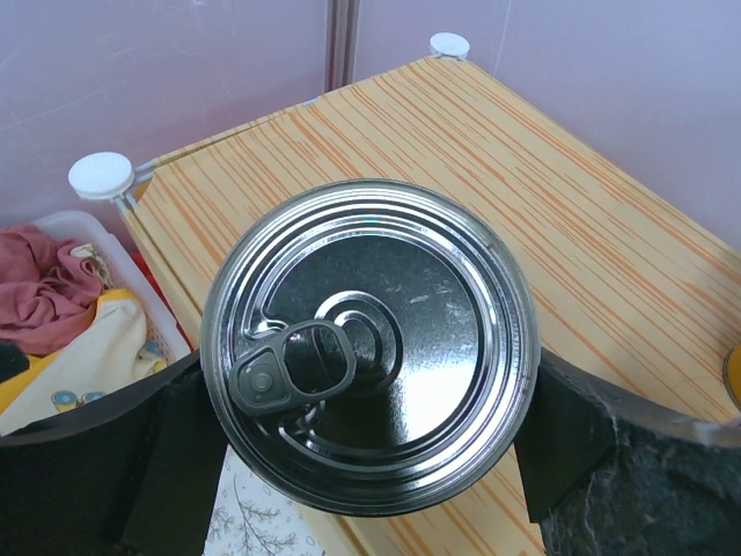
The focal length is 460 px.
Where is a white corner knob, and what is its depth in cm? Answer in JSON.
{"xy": [452, 45], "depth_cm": 39.5}
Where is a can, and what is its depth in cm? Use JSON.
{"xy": [372, 342], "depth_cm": 10.6}
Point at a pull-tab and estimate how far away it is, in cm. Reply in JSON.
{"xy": [263, 388], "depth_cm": 9.7}
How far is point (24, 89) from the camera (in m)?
0.41
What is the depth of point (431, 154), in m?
0.33
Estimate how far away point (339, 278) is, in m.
0.11
